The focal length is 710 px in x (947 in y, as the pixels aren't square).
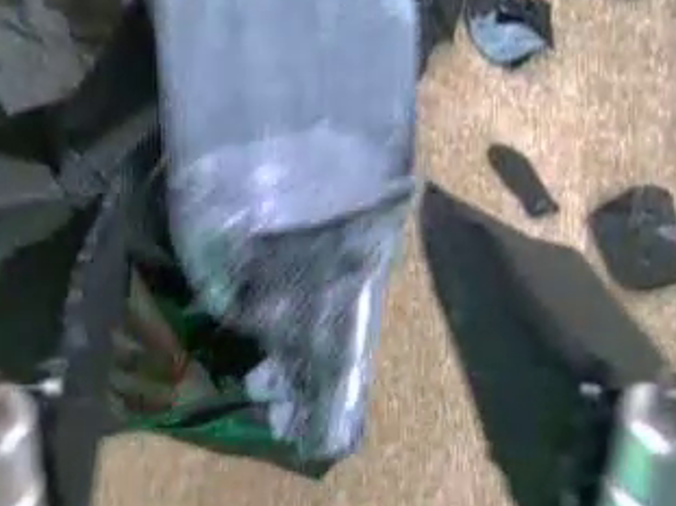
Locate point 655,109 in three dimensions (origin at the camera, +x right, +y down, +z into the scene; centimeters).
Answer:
(23.0, -8.1, 57.7)

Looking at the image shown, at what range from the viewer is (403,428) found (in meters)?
0.456

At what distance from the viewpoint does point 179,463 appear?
420 mm

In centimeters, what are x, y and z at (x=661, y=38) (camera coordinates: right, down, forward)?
(24.5, -12.6, 60.1)

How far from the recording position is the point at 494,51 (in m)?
0.560

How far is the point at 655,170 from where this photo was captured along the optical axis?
55.9cm

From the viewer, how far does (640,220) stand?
0.539m

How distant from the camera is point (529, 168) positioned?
1.762 feet

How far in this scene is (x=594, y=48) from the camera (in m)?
0.584

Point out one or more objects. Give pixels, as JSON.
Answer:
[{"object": "bag", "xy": [264, 100]}]

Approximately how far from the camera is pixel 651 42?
1.957 ft
